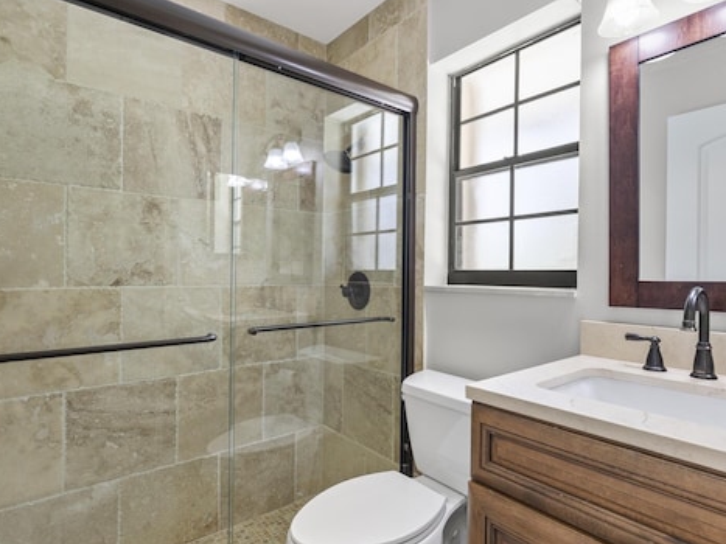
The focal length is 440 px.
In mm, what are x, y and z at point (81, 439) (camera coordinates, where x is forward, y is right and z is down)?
(1692, -1054, 633)

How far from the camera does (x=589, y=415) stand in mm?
732

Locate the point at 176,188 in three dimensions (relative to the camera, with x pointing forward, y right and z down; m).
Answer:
(1.90, -0.77, -0.34)

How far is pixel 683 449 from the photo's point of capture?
61 cm

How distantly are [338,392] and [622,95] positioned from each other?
61.1 inches

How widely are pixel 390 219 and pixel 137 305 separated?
110 cm

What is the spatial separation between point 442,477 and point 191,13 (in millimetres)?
1657

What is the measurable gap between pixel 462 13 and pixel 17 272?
1.88 metres

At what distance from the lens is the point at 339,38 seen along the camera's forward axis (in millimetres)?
2415

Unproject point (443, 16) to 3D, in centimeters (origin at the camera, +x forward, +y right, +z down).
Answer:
(183, 34, -104)

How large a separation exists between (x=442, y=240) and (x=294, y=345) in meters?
0.80

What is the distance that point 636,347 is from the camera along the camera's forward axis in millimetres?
1163

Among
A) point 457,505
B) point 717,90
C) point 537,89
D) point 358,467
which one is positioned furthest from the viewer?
point 358,467

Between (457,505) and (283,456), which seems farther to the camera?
(283,456)

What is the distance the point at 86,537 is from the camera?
167 centimetres

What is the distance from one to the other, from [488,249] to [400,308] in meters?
0.46

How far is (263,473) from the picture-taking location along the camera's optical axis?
1885mm

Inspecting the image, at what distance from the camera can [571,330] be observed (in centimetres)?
135

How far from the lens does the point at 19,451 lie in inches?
62.3

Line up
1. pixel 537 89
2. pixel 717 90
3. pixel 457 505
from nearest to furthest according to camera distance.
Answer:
pixel 717 90, pixel 457 505, pixel 537 89

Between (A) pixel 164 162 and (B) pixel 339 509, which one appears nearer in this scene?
(B) pixel 339 509

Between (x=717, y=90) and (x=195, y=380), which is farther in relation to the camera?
(x=195, y=380)

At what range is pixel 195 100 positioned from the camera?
195cm
